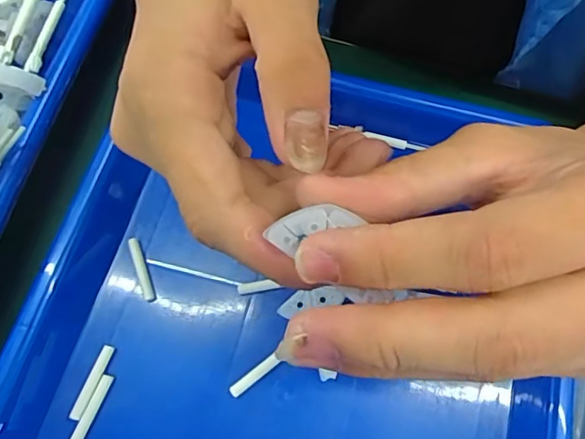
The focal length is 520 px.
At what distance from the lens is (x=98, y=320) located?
0.276m

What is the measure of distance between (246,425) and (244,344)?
36 mm

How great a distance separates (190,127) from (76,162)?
0.605ft

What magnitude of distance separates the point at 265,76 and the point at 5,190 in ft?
0.581

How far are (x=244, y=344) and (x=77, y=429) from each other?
8.2 centimetres

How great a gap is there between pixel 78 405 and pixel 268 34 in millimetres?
201

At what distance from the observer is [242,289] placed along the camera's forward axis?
0.275 meters

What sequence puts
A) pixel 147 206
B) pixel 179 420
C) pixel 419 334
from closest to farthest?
1. pixel 419 334
2. pixel 179 420
3. pixel 147 206

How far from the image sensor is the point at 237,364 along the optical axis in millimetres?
266

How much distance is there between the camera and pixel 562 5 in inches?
7.74

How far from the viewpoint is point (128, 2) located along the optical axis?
31.0cm

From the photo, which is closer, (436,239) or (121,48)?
(436,239)

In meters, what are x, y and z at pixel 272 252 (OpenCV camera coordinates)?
(-0.005, 0.009, 0.149)

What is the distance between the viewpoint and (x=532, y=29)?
223 millimetres

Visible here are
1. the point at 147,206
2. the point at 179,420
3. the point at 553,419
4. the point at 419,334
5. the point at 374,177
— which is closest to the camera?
the point at 419,334

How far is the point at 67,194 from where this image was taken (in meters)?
0.308

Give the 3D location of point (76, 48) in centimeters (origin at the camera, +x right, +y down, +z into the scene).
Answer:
(-11.7, -9.4, 29.1)

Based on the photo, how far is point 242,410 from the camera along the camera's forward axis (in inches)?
10.20

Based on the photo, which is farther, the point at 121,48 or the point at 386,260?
the point at 121,48

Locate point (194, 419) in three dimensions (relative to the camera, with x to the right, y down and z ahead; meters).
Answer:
(-0.045, 0.093, 0.261)

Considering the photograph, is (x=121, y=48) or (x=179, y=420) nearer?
(x=179, y=420)

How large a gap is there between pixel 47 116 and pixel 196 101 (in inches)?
6.44

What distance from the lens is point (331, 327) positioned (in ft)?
0.421
